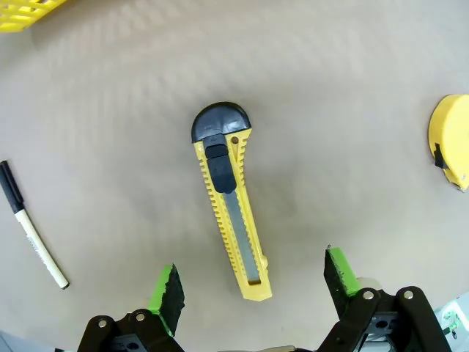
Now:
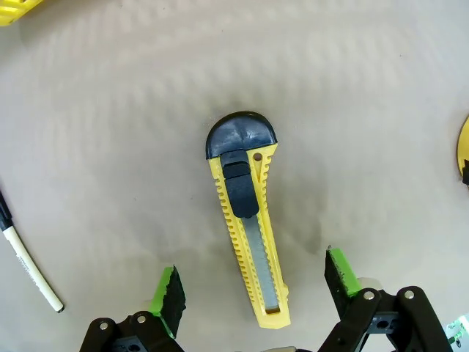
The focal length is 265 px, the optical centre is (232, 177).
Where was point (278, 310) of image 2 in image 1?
[259, 281]
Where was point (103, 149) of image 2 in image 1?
[106, 137]
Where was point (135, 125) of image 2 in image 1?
[134, 116]
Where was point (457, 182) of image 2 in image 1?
[430, 166]
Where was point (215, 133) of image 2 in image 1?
[199, 120]
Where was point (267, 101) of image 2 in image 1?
[245, 93]
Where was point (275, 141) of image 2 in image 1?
[249, 126]
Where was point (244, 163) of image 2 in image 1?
[222, 145]
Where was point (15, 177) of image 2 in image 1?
[28, 164]
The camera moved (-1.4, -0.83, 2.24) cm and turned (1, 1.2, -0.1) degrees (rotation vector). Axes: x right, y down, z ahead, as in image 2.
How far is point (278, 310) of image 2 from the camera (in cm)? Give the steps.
Same point in image 1: (259, 281)
Lens distortion: too large to triangulate
Depth: about 16.2 cm
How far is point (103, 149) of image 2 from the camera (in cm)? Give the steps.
Same point in image 1: (106, 137)
Lens distortion: too large to triangulate
Depth: about 14.6 cm
